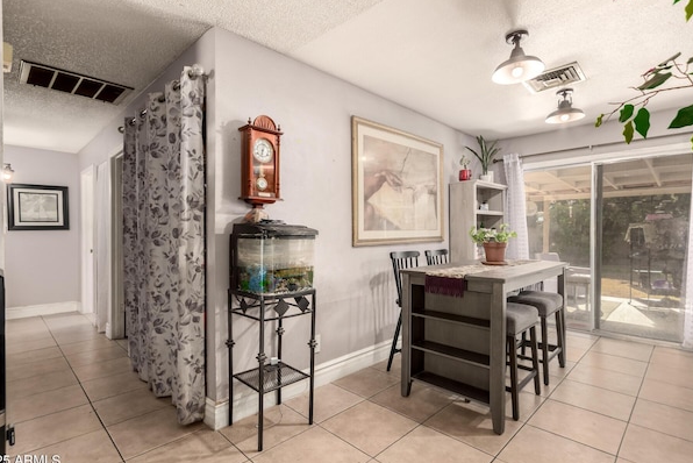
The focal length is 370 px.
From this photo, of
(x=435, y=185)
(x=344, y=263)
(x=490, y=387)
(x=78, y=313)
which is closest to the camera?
(x=490, y=387)

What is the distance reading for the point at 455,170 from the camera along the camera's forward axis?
449cm

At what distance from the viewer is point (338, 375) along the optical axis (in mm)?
2942

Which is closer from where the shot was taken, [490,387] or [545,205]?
[490,387]

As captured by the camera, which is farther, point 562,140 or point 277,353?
point 562,140

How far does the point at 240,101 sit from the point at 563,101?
8.81ft

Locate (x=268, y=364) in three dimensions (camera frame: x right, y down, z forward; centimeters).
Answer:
(-53, 90, 248)

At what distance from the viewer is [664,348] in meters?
3.67

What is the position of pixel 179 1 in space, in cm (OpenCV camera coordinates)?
(-92, -127, 204)

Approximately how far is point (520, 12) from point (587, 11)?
0.38 meters

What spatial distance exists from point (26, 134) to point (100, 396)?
3.68m

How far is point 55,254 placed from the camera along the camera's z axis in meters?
5.29

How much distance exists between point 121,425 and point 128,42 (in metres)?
2.46

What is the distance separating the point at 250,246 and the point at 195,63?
1.31 metres

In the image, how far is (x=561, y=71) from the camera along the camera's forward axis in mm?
2807

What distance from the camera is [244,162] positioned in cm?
231

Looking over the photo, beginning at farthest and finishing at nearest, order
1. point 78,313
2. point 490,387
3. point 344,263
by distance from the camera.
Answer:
point 78,313 → point 344,263 → point 490,387

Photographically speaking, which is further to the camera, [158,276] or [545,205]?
[545,205]

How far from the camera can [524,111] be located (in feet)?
12.4

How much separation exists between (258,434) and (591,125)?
181 inches

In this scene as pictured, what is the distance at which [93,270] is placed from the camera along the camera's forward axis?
181 inches

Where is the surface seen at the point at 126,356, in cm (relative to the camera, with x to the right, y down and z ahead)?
(-208, 118, 345)

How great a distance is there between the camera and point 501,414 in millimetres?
2133
